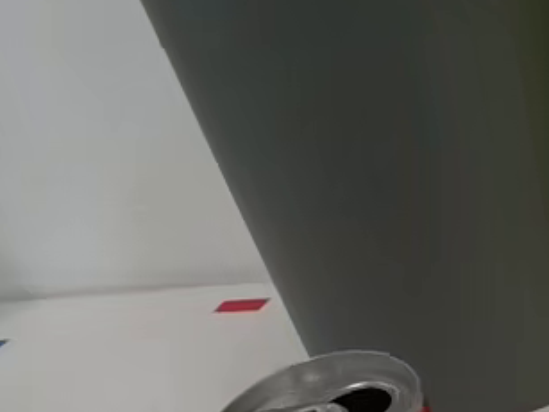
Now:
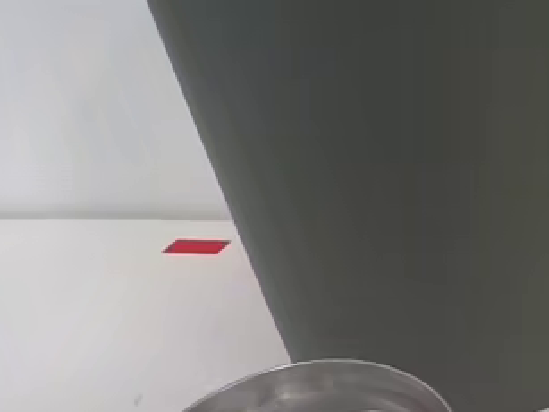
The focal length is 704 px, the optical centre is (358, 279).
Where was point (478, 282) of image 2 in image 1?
[465, 305]
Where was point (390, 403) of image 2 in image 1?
[377, 376]
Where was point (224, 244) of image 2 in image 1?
[264, 301]
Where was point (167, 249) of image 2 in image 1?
[215, 310]
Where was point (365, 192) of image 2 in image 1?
[368, 241]
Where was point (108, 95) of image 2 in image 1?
[156, 181]
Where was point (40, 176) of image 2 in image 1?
[99, 256]
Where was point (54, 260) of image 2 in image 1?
[117, 327]
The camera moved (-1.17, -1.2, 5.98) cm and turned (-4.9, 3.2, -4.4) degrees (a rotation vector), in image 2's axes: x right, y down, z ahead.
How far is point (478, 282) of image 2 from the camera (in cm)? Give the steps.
Match in image 1: (465, 305)
Lens distortion: small
Corrected for the turn = (465, 305) rotated by (4.9, -3.2, 4.4) degrees = (425, 251)
Parallax in x = 425 − 478 = -53 px
Pixels from centre = 425 − 358 = 67 px
Depth = (focal length × move right − pixels from centre × move ahead) / parallax = (704 × (-1.17) − 67 × 5.98) / (-53) = (-823.68 − 400.66) / (-53) = -1224.34 / (-53) = 23.1 cm
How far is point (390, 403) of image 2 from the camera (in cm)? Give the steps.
Match in image 1: (377, 376)
Lens distortion: small
Corrected for the turn = (377, 376) rotated by (4.9, -3.2, 4.4) degrees = (333, 315)
Parallax in y = 315 − 403 = -88 px
Pixels from centre = 315 − 279 = 36 px
Depth = (focal length × move down − pixels from centre × move ahead) / parallax = (704 × (-1.2) − 36 × 5.98) / (-88) = (-844.8 − 215.28) / (-88) = -1060.08 / (-88) = 12.0 cm
